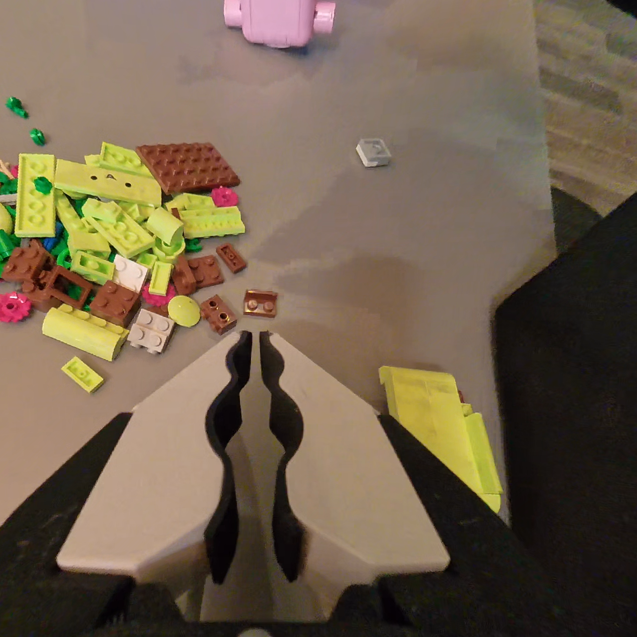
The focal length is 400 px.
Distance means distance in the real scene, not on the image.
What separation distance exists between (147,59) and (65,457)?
0.830ft

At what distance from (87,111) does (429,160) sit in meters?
0.217

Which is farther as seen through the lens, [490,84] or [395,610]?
[490,84]

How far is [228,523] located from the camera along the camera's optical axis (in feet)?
0.211

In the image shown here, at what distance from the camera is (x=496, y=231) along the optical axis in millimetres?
289

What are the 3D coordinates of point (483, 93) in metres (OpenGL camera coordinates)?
(0.123, 0.168, -0.369)

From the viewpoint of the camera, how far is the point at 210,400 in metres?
0.095

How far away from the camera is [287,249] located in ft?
0.751

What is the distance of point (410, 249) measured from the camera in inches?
10.17

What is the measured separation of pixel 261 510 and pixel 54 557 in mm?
110

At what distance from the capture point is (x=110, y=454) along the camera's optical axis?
0.076m

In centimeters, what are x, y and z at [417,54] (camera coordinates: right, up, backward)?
(7.2, 20.0, -36.8)

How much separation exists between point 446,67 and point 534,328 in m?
0.252

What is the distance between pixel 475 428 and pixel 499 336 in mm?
75

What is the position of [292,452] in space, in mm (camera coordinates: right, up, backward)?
(-7, -35, -99)

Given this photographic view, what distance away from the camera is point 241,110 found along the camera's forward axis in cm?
27.5

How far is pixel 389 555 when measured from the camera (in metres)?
0.063

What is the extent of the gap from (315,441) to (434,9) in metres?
0.443

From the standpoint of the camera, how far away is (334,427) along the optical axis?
0.299ft
